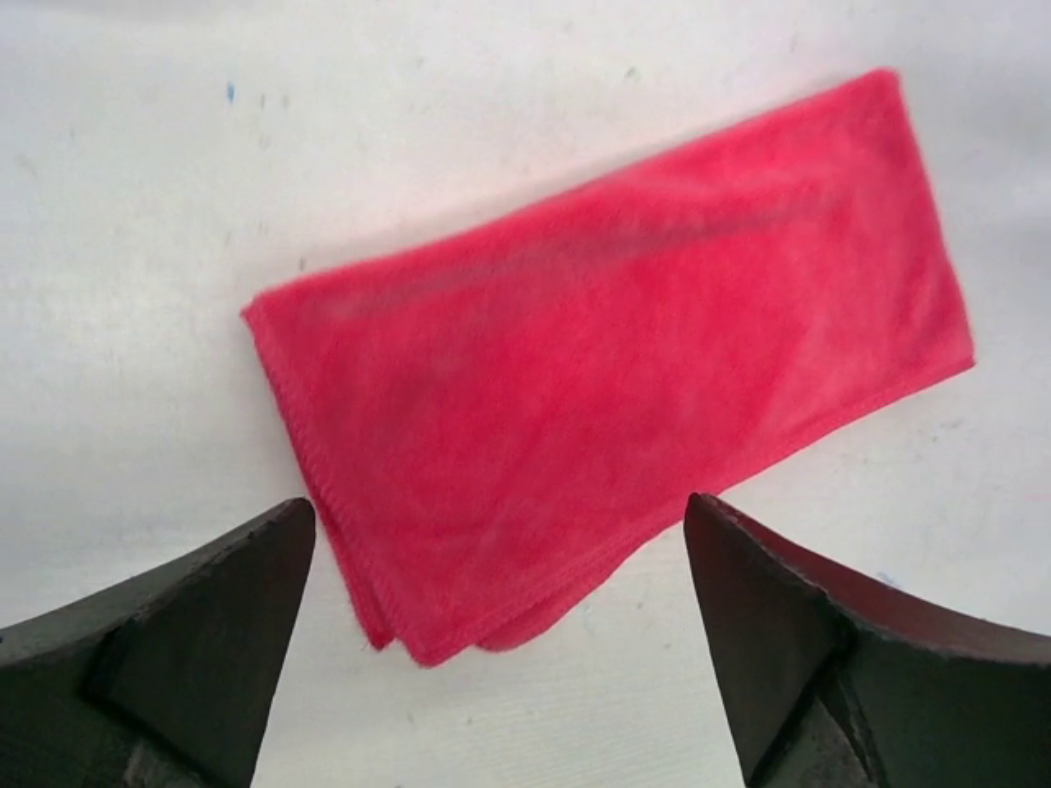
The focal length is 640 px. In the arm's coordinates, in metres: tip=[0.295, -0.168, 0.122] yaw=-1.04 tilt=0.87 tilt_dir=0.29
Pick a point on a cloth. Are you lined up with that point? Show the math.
Cloth: pixel (513, 393)
Going straight down, the gripper lands at: (439, 462)
Offset right in the image ≈ 0.030 m
Offset up in the image ≈ 0.027 m
Image right, in the arm's axes = (cos(yaw), sin(yaw)) = (cos(-1.04), sin(-1.04)) = (0.506, -0.862)
Image up, in the arm's axes = (-sin(yaw), cos(yaw)) = (0.862, 0.506)
Move = offset right · image right + offset up · image up = 0.030 · (0.506, -0.862) + 0.027 · (0.862, 0.506) = (0.038, -0.012) m
Target = tip + move = (0.295, -0.168) + (0.038, -0.012) = (0.333, -0.180) m
Distance to move = √(0.038² + (-0.012)²) = 0.040 m
Lined up (within 0.02 m)? 0.040 ≥ 0.02, so no
